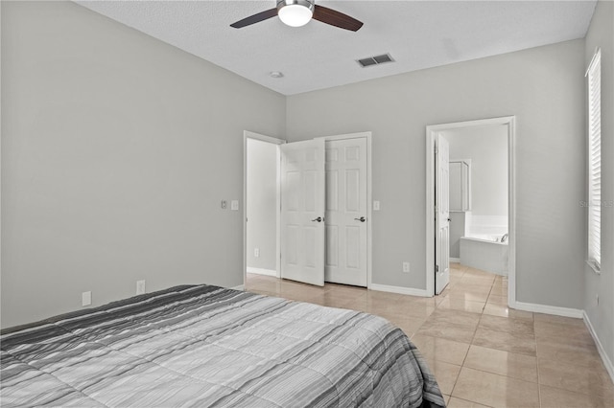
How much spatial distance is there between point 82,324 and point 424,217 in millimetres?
3763

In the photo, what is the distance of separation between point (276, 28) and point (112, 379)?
3203 mm

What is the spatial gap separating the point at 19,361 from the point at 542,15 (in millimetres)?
4252

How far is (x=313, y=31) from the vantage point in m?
3.48

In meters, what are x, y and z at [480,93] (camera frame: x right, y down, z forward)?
(1.98, -1.27, 4.14)

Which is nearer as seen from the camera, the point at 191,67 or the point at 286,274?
the point at 191,67

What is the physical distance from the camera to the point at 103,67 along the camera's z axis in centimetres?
317

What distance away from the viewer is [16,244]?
2.60m

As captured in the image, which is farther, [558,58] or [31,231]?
[558,58]

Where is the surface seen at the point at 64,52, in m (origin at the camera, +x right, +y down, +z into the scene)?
(-1.94, -1.22, 2.91)

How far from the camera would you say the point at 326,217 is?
5.18 m

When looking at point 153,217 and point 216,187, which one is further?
point 216,187

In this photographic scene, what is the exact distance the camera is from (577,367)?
2.56 meters

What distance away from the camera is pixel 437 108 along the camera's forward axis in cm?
439

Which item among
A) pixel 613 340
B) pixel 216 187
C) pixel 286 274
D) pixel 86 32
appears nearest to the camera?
pixel 613 340

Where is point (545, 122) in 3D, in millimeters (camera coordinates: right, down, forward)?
(2494, -858, 3789)

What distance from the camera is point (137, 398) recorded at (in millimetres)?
1017

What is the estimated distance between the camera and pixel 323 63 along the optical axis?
4.26m

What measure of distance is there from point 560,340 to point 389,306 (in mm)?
1558

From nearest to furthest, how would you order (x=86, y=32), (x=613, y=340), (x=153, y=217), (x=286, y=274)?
1. (x=613, y=340)
2. (x=86, y=32)
3. (x=153, y=217)
4. (x=286, y=274)

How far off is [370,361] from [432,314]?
102 inches

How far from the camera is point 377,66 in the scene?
4.34 meters

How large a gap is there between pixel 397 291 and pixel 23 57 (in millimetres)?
4380
